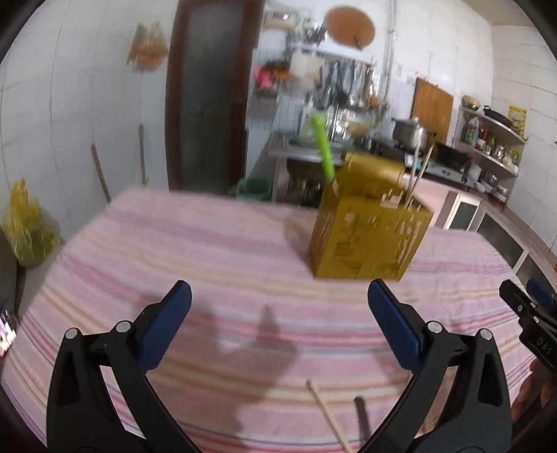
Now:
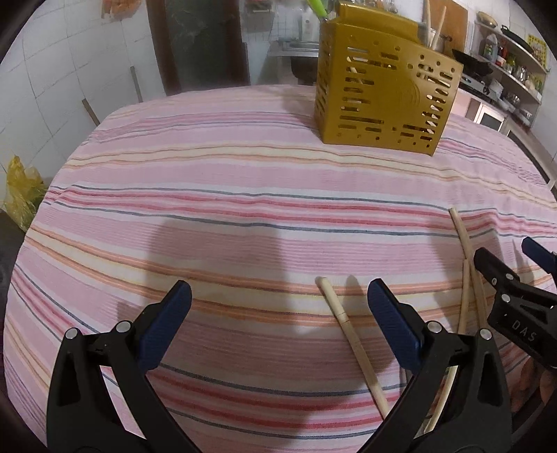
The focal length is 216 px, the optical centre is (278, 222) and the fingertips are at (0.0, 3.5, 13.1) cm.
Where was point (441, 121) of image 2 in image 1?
[409, 254]
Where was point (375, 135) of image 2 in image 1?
[355, 271]
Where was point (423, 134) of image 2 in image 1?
[393, 266]
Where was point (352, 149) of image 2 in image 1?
[336, 283]
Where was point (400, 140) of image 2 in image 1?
[374, 273]
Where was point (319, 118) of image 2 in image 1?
[314, 254]
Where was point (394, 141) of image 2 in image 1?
[369, 274]
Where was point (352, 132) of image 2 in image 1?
[337, 271]
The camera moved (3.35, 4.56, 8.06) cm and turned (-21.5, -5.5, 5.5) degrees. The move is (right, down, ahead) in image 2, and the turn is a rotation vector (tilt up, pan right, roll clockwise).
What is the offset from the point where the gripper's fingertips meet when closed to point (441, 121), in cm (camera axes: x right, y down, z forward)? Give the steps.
In image 1: (409, 254)
Lens distortion: too large to triangulate
Depth ≈ 17.6 cm
Right of the camera ≈ 19.0 cm
Down from the camera ≈ -11.8 cm
From the fingertips = (right, down, depth) - fingertips = (19.0, -11.8, 17.6) - (0.0, 3.5, 13.1) = (19.0, -15.3, 4.5) cm
If I closed now, would that point be between the fingertips? no
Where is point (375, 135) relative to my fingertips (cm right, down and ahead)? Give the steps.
In image 1: (355, 271)
Lens distortion: too large to triangulate
Depth ≈ 20.4 cm
Right of the camera ≈ 10.6 cm
Down from the camera ≈ -9.5 cm
From the fingertips = (right, down, depth) - fingertips = (10.6, -9.5, 20.4) - (0.0, 3.5, 13.1) = (10.6, -13.0, 7.3) cm
If I closed now, would that point be between the fingertips? no
